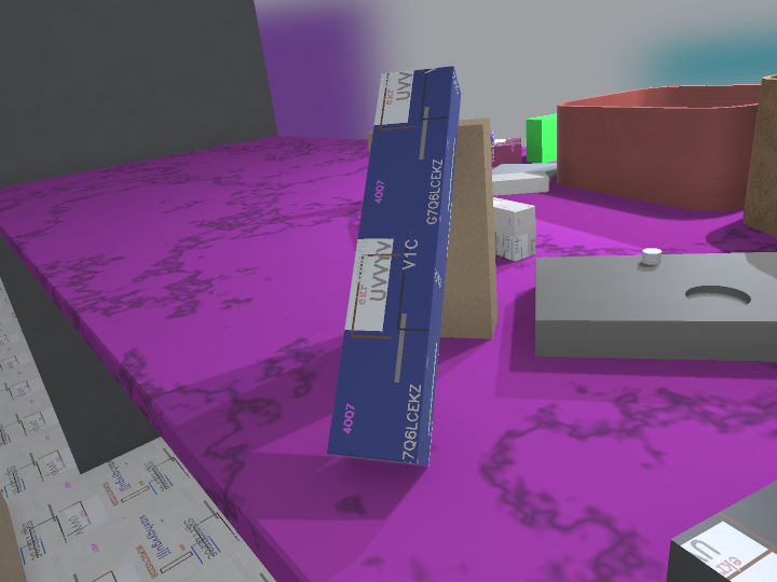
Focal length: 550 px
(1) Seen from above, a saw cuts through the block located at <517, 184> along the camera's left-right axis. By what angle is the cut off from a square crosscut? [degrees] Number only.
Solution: 80
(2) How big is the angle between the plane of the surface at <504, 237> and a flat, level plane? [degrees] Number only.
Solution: 90
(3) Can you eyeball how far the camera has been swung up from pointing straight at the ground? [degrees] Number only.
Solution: 68
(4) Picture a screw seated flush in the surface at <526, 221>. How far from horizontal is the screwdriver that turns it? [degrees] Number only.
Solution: 0
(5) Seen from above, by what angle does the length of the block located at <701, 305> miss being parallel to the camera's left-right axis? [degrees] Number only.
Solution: 14
